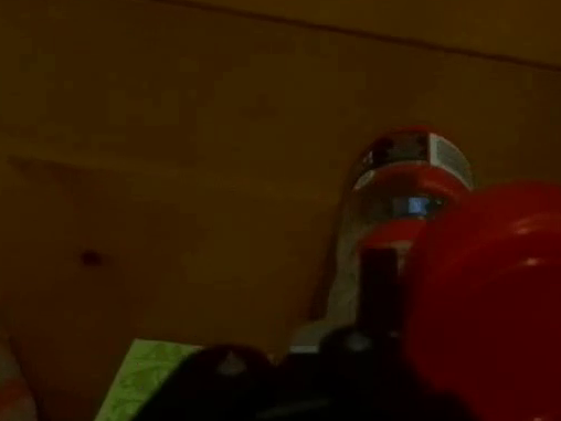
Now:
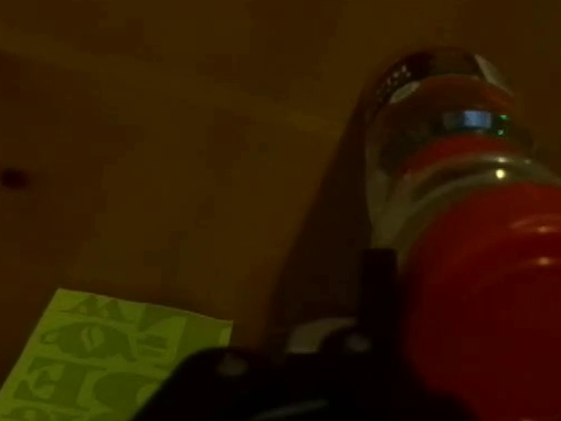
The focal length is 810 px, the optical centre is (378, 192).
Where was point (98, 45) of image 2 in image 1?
[141, 153]
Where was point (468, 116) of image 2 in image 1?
[412, 203]
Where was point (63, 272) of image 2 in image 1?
[136, 327]
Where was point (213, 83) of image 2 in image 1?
[232, 171]
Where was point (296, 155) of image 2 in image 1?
[305, 220]
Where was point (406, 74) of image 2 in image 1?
[370, 161]
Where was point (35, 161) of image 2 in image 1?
[105, 244]
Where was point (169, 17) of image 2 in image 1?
[191, 125]
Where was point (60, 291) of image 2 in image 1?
[136, 341]
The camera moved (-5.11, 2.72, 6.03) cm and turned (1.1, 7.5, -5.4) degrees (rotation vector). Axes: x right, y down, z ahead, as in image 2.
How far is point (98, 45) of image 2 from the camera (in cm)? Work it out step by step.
Same point in image 1: (141, 153)
Lens distortion: small
Without the rotation = (141, 153) rotated by (-1.1, -7.5, 5.4) degrees = (25, 139)
Shift in y = 139 - 45 = 94 px
Pixels from centre = 139 - 192 = -53 px
Depth = (focal length × move down - pixels from centre × move ahead) / shift = (810 × 2.72 - (-53) × 6.03) / 94 = (2203.2 - (-319.59)) / 94 = 2522.79 / 94 = 26.8 cm
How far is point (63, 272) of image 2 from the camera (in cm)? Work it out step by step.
Same point in image 1: (136, 327)
Lens distortion: small
Without the rotation = (136, 327) rotated by (-1.1, -7.5, 5.4) degrees = (1, 320)
Shift in x = 1 - 63 = -62 px
Pixels from centre = 1 - 378 = -377 px
Depth = (focal length × move right - pixels from centre × move ahead) / shift = (810 × (-5.11) - (-377) × 6.03) / (-62) = (-4139.1 - (-2273.31)) / (-62) = -1865.79 / (-62) = 30.1 cm
